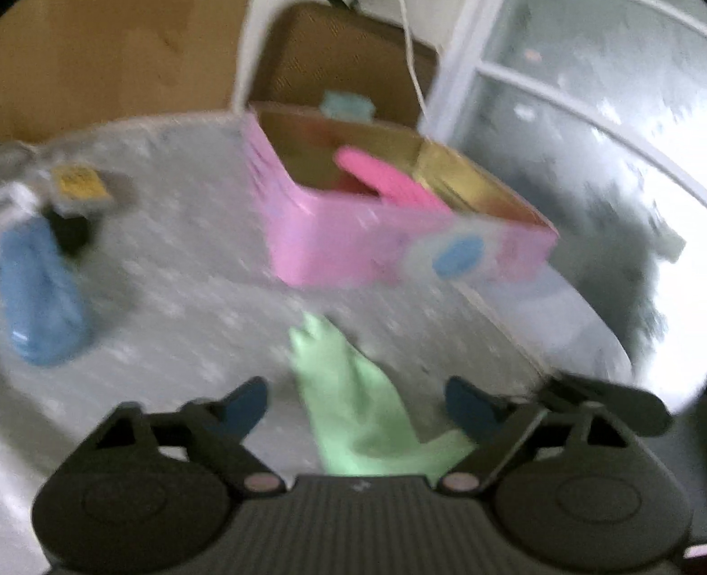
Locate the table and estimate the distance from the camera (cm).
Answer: (181,301), 18 cm
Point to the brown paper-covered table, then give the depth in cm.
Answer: I can't find the brown paper-covered table in this picture.
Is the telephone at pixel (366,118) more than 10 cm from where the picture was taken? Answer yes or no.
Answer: I can't tell, because I don't see any telephone.
